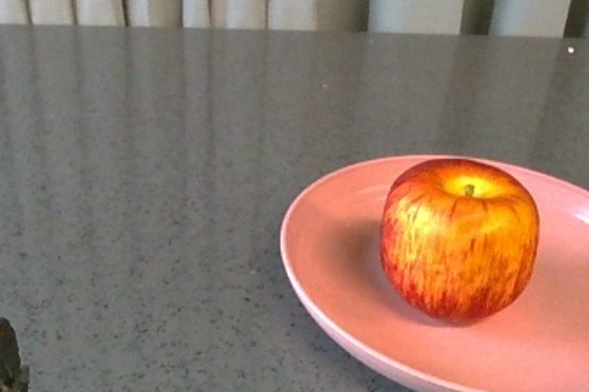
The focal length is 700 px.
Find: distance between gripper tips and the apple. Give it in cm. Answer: Approximately 21 cm.
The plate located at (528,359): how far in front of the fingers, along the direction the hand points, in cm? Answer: Approximately 15 cm.
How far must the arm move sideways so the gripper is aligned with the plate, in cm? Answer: 12 cm right.
